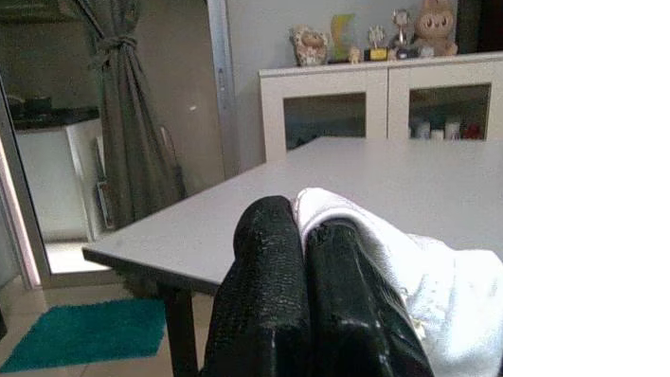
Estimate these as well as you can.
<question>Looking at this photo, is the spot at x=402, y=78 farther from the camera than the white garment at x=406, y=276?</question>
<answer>yes</answer>
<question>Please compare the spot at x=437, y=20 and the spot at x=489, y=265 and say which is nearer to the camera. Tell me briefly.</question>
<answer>The spot at x=489, y=265, I think.</answer>
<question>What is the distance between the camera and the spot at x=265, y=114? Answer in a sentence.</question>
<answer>The depth is 109.6 centimetres.</answer>
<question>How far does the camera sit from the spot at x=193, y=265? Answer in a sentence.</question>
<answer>I'd estimate 36.4 centimetres.</answer>
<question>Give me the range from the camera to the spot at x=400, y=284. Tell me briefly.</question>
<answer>Depth: 8.6 centimetres.</answer>
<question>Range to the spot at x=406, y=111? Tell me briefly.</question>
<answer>Approximately 110.4 centimetres.</answer>
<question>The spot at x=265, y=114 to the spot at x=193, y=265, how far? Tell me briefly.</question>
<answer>Roughly 79.1 centimetres in a straight line.</answer>
